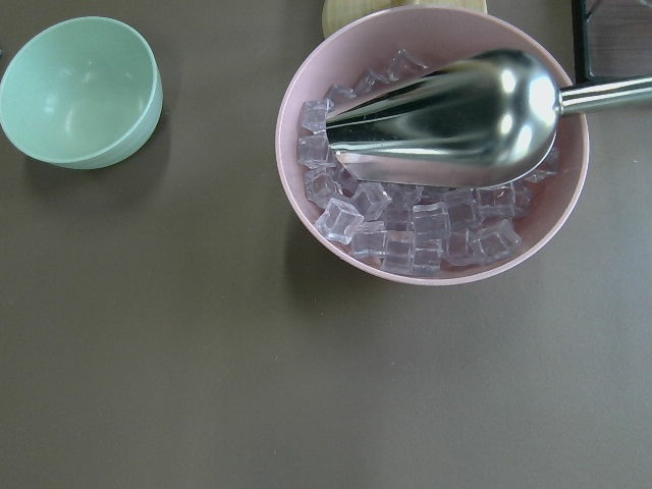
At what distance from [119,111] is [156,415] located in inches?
10.54

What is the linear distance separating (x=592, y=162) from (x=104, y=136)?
0.422 m

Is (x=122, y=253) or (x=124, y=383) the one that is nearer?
(x=124, y=383)

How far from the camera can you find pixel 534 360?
13.91 inches

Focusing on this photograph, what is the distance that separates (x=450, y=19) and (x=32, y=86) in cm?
34.8

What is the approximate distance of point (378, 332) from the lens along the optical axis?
367 millimetres

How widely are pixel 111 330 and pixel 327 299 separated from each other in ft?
0.584

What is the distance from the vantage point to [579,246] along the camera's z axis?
1.220ft

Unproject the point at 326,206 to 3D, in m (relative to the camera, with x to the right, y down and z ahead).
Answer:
(-0.001, -0.026, 0.331)

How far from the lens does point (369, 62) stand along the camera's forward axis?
0.357 metres

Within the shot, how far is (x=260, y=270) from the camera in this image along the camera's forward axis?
0.387 m

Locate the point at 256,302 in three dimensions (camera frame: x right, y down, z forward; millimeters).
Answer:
(-57, 48, 381)

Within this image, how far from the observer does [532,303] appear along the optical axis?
0.364 meters

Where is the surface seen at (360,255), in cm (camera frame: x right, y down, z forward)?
(2.3, 0.9, 32.8)

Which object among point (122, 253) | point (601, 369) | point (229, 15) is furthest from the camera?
point (229, 15)

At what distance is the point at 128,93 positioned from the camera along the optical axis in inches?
16.98

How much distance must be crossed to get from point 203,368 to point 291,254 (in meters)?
0.114

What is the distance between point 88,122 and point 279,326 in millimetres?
257

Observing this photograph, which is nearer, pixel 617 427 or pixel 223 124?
pixel 617 427

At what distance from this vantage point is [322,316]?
1.226ft

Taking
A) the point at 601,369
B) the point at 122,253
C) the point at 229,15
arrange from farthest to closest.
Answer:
1. the point at 229,15
2. the point at 122,253
3. the point at 601,369

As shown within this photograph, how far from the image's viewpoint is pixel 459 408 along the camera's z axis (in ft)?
1.145

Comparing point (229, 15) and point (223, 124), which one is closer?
point (223, 124)
